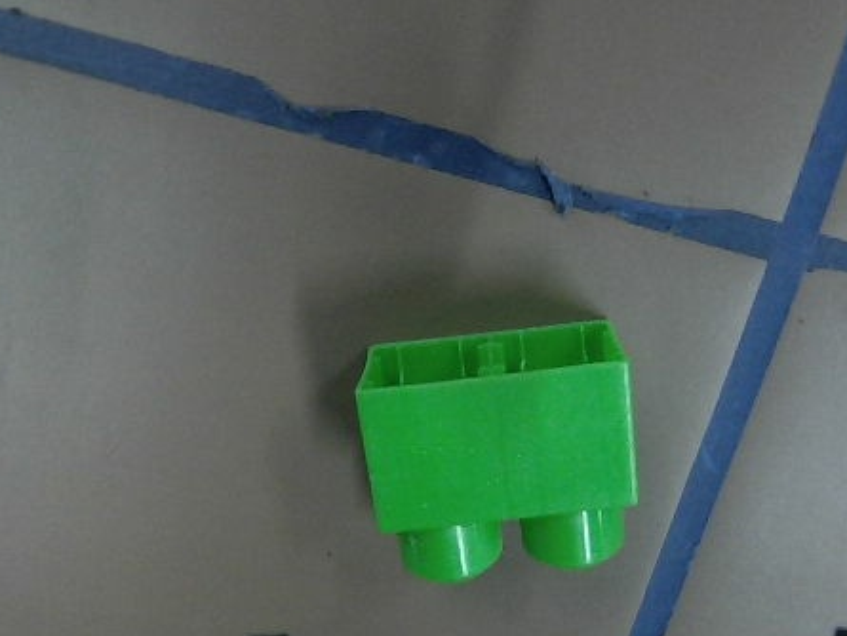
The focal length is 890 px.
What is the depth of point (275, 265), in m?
0.222
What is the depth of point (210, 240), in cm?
22.0
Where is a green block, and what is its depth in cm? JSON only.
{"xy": [490, 429], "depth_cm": 20.0}
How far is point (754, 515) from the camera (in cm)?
24.6
